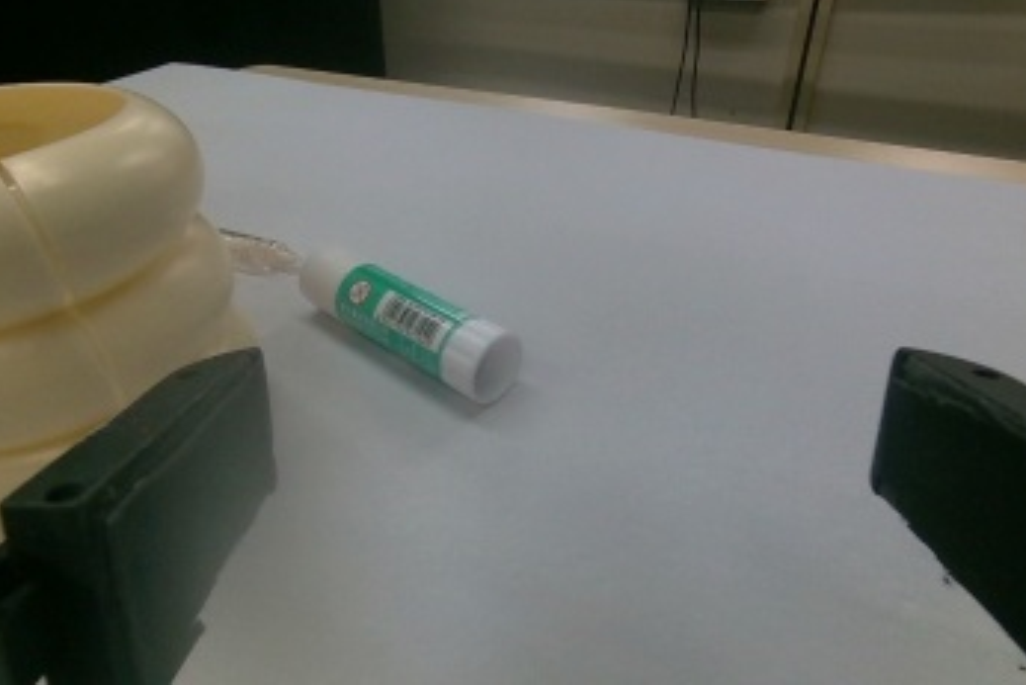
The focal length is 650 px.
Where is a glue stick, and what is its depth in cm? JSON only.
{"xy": [446, 339], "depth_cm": 20.5}
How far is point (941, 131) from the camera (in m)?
1.322
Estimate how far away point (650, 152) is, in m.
0.388
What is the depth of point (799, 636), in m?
0.146
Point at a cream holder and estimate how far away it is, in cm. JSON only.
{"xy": [60, 277], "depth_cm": 13.8}
